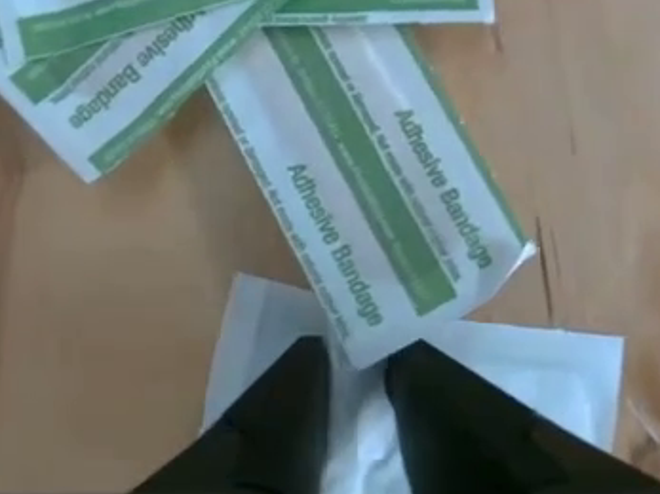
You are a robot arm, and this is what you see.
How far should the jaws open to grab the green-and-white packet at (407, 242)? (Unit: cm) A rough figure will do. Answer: That'd be about 3 cm.
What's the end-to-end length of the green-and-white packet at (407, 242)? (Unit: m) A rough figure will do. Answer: Roughly 0.05 m at its longest.
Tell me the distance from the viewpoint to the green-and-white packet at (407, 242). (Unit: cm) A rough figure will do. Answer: That's 9 cm.
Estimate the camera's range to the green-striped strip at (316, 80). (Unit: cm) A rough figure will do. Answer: 9 cm or so.
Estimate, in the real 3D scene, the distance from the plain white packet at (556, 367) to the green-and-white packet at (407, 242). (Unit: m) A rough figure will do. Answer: Just about 0.03 m.
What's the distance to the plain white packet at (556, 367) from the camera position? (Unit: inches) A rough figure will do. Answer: Roughly 4 in.
